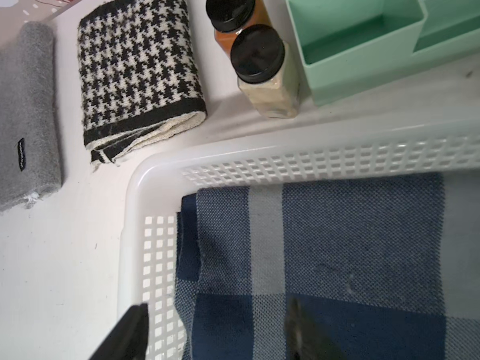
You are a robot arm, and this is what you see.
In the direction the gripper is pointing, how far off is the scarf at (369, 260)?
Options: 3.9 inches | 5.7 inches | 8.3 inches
3.9 inches

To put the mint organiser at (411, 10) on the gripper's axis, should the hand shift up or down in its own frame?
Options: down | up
up

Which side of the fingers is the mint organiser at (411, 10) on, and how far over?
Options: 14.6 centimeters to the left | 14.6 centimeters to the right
14.6 centimeters to the right

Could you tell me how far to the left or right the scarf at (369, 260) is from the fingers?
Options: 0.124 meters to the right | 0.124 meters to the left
0.124 meters to the right

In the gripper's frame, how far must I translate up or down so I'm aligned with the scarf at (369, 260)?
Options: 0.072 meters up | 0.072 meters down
0.072 meters down

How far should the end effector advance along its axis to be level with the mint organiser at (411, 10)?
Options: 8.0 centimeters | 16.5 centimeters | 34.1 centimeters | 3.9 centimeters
16.5 centimeters

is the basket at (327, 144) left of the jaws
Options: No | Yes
No

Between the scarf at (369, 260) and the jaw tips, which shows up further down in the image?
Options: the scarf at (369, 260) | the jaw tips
the jaw tips

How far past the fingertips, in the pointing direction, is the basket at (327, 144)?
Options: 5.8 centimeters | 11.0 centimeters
11.0 centimeters

